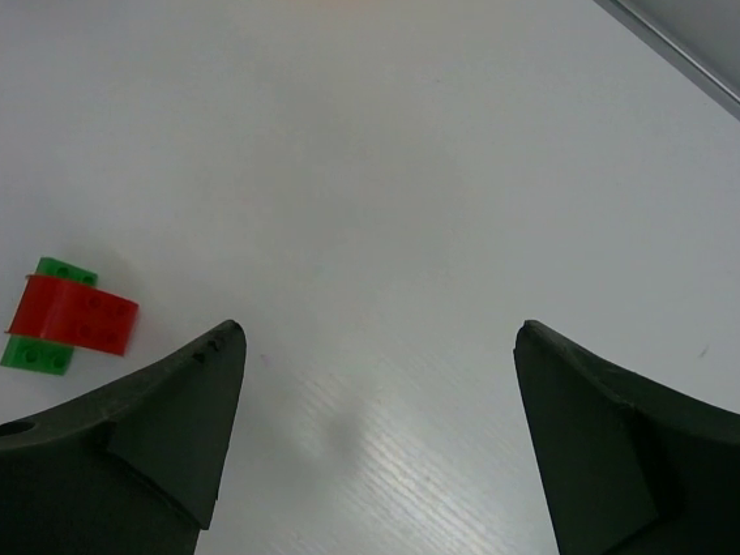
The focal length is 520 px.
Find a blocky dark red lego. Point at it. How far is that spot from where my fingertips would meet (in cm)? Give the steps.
Where the fingertips would meet: at (379, 333), depth ≈ 14.9 cm
Blocky dark red lego: at (61, 311), depth ≈ 26.1 cm
Forward = object depth - fingertip depth = 26.1 - 14.9 = 11.2 cm
Right of the fingertips ≈ -16.4 cm
Down from the fingertips ≈ 0.7 cm
Distance = √(forward² + right² + down²) = √(11.2² + (-16.4)² + 0.7²) = 19.9 cm
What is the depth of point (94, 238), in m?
0.327
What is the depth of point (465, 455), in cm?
33.1
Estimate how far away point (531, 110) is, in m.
0.422
